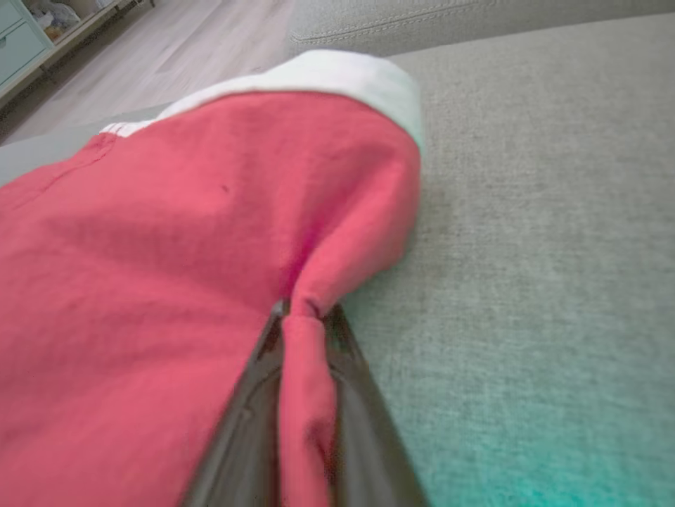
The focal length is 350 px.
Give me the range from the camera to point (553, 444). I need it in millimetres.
72 millimeters from the camera.
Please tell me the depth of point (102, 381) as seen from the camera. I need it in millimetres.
Somewhere near 75 millimeters.
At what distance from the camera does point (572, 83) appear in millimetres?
Estimated at 154 millimeters.
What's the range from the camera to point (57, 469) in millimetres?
Roughly 64 millimeters from the viewpoint.
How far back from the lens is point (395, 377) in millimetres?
Around 87 millimeters.
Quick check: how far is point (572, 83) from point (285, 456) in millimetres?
It comes to 177 millimeters.
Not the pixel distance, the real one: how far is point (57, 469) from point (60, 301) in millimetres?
Looks like 39 millimeters.
